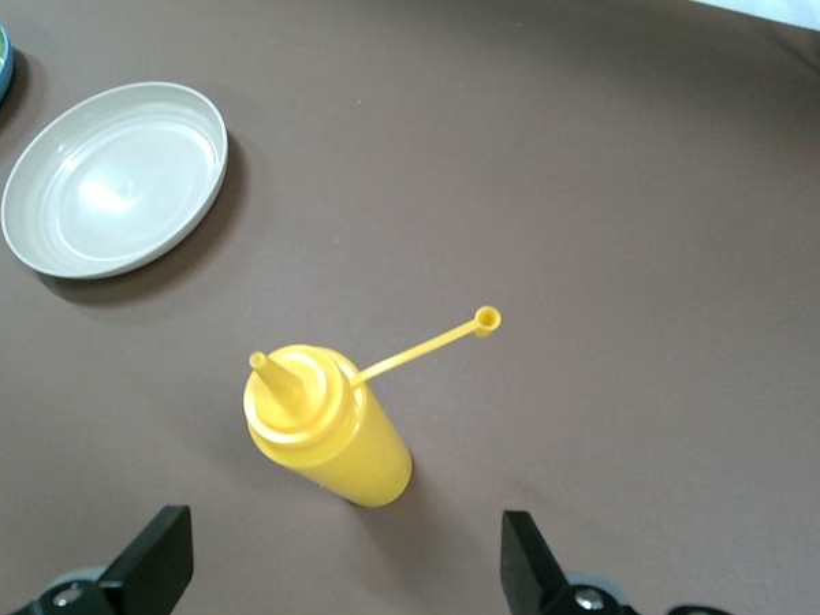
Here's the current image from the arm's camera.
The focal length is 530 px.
* **Euclidean distance to the mustard bottle located at (328, 427) from fingertips (mm):** 34
